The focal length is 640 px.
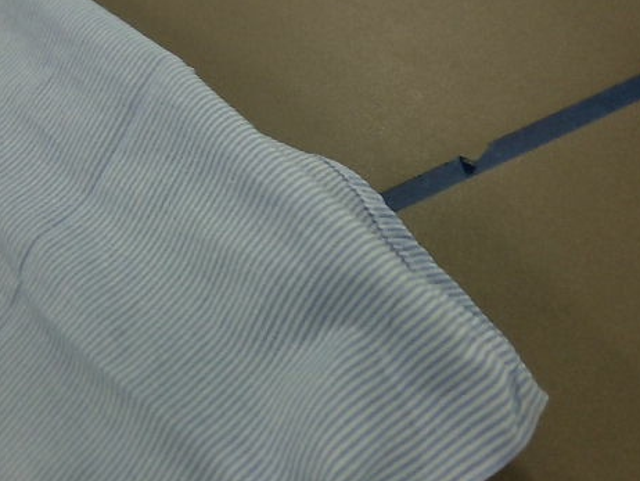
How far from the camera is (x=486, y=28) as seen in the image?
0.265 meters

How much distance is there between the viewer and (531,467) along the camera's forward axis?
0.194 meters

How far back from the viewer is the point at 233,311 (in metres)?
0.200

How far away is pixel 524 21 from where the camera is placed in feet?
0.865

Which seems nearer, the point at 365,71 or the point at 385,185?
the point at 385,185

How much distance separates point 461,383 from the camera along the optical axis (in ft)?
0.559

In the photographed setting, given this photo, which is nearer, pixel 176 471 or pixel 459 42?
pixel 176 471

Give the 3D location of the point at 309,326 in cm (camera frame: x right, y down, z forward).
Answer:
(-0.3, 2.5, 18.9)

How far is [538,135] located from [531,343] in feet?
0.259

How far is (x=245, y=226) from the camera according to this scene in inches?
7.96

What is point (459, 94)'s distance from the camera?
0.825 feet

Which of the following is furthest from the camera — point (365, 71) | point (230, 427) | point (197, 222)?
point (365, 71)

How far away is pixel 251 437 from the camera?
0.187m

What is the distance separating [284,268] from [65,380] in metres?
0.087

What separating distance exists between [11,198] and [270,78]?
0.376 ft

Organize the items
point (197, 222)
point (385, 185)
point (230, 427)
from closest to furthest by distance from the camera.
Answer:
point (230, 427)
point (197, 222)
point (385, 185)

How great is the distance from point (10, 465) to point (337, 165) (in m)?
0.143

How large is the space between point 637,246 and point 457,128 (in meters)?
0.074

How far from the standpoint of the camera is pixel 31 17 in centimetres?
25.1

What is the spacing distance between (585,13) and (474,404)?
176mm

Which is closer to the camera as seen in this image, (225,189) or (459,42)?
(225,189)

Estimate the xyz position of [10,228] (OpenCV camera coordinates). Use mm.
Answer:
(-116, -5, 234)

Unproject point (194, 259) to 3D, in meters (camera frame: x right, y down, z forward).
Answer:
(-0.042, 0.006, 0.211)
